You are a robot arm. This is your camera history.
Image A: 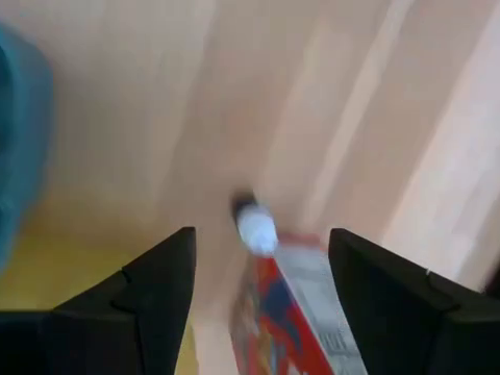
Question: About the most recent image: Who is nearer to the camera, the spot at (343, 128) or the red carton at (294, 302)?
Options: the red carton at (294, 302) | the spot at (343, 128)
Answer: the red carton at (294, 302)

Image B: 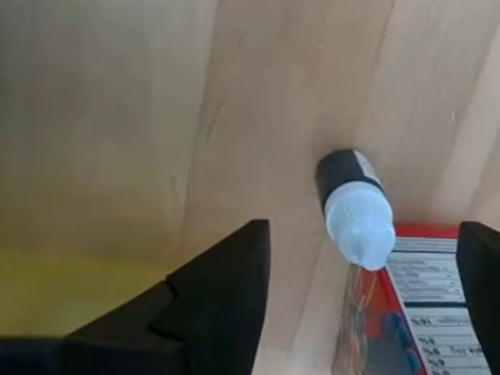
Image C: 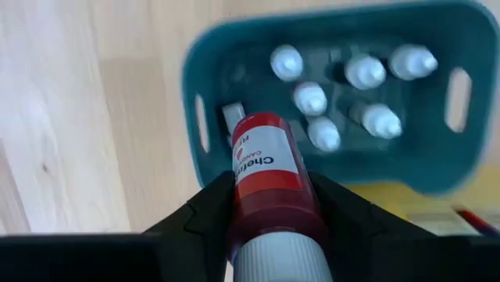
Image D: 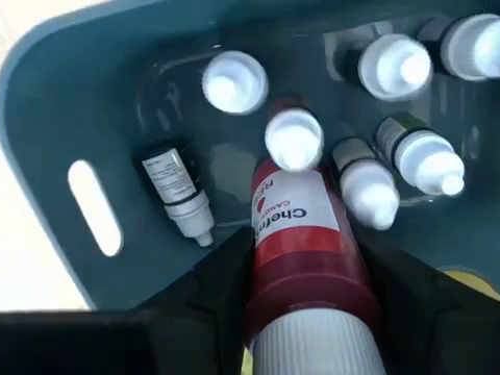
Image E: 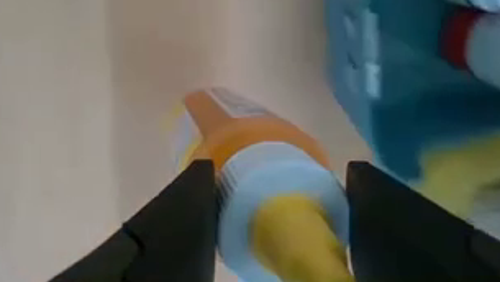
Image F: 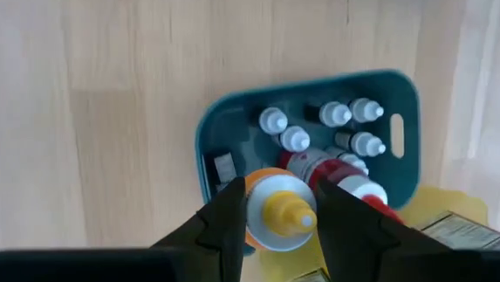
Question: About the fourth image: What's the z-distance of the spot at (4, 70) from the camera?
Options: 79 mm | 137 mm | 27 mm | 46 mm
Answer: 79 mm

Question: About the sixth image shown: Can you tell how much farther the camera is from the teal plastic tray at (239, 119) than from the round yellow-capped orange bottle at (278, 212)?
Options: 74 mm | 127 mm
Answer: 127 mm

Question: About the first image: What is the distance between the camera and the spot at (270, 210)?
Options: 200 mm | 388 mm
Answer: 200 mm

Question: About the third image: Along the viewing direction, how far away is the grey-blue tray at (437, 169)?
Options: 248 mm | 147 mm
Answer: 147 mm

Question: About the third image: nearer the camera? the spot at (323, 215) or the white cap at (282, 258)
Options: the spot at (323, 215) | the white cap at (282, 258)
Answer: the white cap at (282, 258)

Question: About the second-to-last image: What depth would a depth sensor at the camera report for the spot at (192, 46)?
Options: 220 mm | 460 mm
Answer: 220 mm

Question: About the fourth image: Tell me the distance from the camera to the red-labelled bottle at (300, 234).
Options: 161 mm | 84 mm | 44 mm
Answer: 84 mm

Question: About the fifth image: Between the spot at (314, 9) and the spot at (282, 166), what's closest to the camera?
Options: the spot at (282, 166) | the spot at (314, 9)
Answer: the spot at (282, 166)

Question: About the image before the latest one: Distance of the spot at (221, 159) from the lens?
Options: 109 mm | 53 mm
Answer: 109 mm

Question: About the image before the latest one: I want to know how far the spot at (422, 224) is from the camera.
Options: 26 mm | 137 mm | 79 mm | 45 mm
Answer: 79 mm

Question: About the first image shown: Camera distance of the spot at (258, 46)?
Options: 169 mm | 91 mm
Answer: 169 mm

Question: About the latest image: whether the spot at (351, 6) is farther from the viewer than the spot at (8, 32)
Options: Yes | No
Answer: Yes

